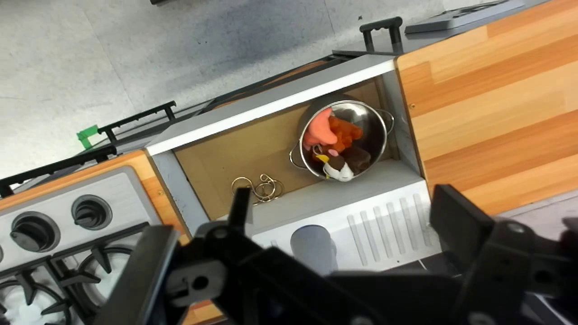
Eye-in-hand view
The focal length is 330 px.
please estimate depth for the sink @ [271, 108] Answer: The depth is 0.428 meters.
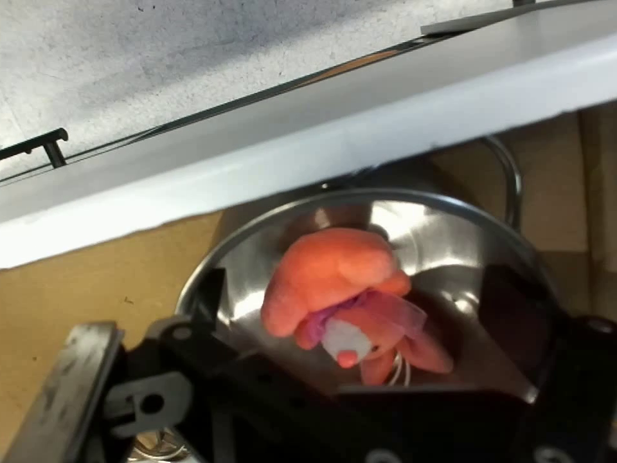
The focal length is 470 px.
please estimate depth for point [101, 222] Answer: The depth is 0.121 meters.
